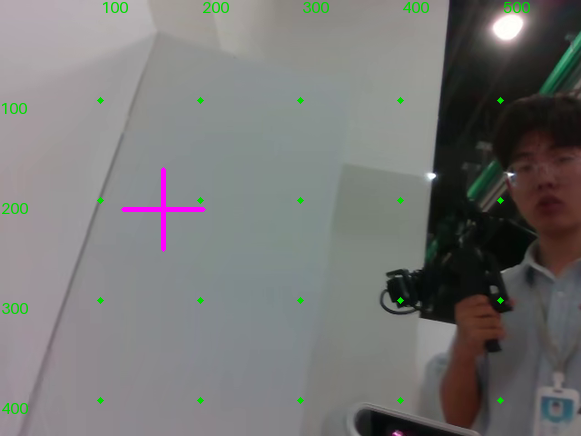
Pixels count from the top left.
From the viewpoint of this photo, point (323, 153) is 0.955 m away.
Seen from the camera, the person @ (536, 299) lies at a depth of 1.024 m.
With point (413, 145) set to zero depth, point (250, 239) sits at -1.218 m.
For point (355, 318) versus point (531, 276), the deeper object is point (355, 318).
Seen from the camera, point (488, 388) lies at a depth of 1.036 m.
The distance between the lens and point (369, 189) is 2.019 m.
